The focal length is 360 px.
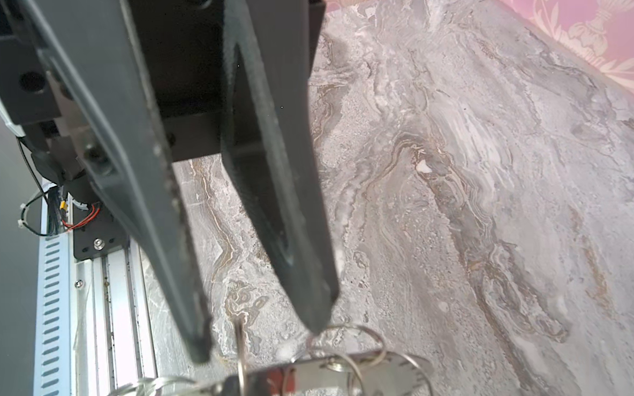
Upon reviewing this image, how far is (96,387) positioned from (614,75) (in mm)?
815

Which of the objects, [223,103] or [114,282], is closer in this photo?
[223,103]

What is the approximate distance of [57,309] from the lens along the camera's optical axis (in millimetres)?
378

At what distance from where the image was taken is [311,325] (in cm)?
7.3

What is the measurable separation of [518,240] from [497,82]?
26.4 cm

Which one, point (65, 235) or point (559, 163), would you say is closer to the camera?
point (65, 235)

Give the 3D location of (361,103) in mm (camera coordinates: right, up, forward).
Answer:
(62, 138, 585)

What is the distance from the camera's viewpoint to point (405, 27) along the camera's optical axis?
2.284 ft

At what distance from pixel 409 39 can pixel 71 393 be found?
70.0 centimetres

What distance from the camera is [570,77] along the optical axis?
63.0cm

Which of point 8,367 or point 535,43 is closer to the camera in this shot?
point 8,367

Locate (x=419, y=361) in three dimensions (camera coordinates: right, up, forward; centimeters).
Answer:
(9.5, -15.0, 38.9)

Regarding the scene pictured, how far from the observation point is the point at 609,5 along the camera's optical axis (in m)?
0.62

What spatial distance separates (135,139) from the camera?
2.48 inches

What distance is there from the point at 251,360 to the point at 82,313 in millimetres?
206

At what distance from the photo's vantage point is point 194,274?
0.06 meters

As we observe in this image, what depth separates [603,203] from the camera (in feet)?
1.66
